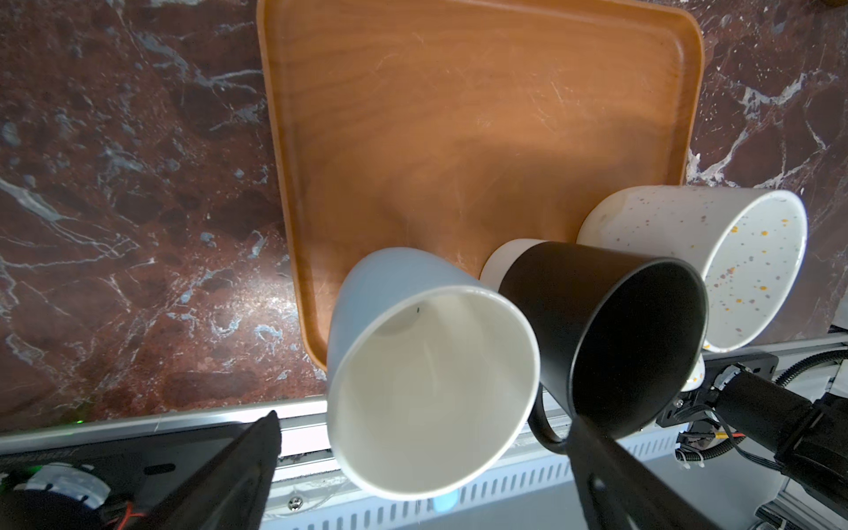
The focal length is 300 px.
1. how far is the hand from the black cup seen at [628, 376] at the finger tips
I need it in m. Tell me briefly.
roughly 0.146 m
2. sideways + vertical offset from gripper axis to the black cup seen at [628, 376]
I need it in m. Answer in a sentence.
The gripper should go 0.122 m right and 0.045 m down.
